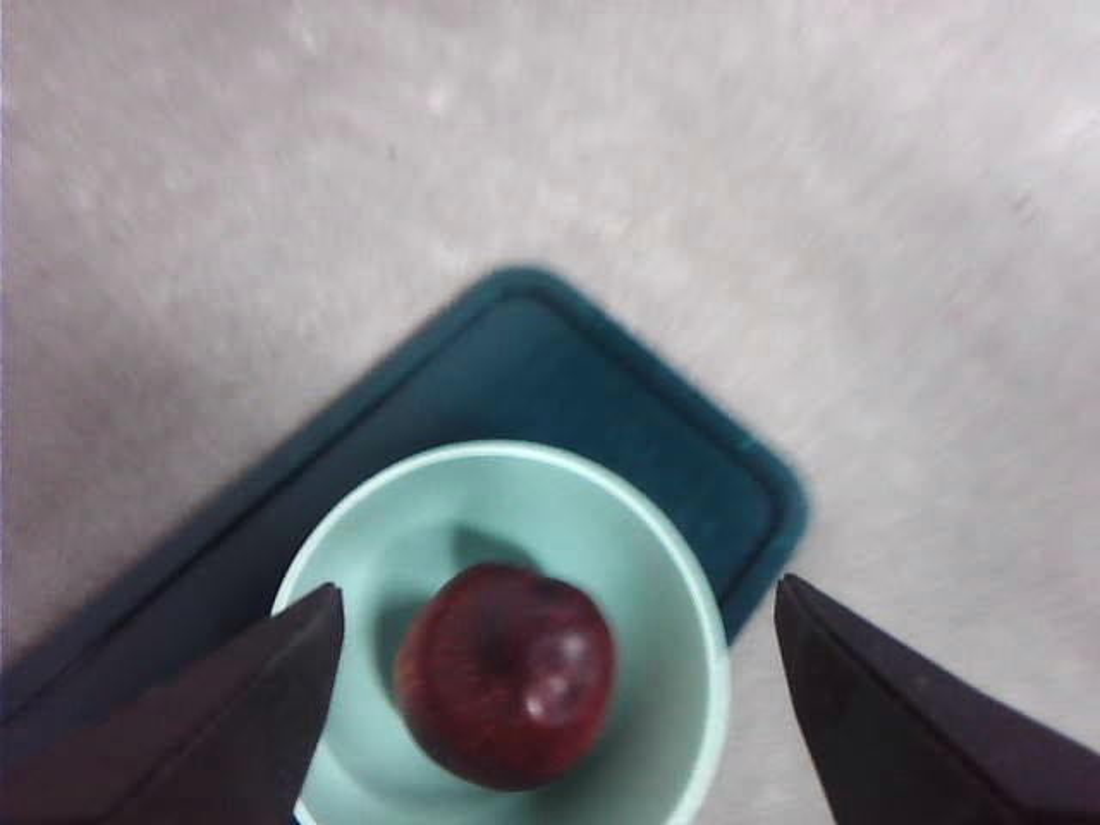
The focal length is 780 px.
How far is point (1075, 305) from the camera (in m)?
0.396
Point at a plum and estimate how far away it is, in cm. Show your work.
Location: (502, 676)
Edges: (403, 643), (605, 710)
Size in pixels = sqrt((605 - 403)^2 + (710 - 643)^2) = 213 px
True size ≈ 6.0 cm
Depth = focal length * true size / size in pixels = 780 * 6.0 / 213 = 22.0 cm
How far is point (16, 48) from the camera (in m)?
0.332
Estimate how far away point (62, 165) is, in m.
0.311
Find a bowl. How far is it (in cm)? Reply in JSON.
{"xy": [671, 690], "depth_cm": 22.9}
